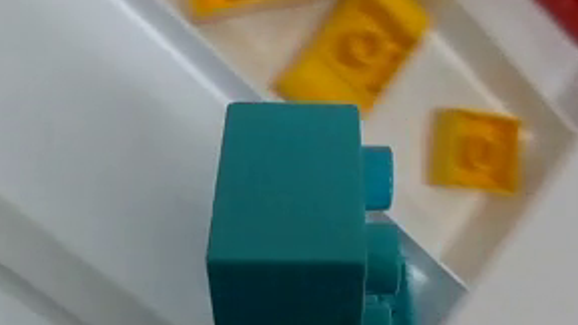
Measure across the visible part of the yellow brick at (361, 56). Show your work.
Real span ≈ 3.2 cm
Endpoints: (323, 25), (391, 80)
Span in pixels = √((391 - 323)² + (80 - 25)²) = 87 px
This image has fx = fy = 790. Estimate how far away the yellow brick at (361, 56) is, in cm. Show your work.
Depth = focal length × real span / span in pixels = 790 × 3.2 / 87 = 29.1 cm
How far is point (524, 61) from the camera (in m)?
0.33
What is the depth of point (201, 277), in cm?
29.3
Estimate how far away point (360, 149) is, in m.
0.10
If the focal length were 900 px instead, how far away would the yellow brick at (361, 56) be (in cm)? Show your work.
Depth = focal length × real span / span in pixels = 900 × 3.2 / 87 = 33.1 cm
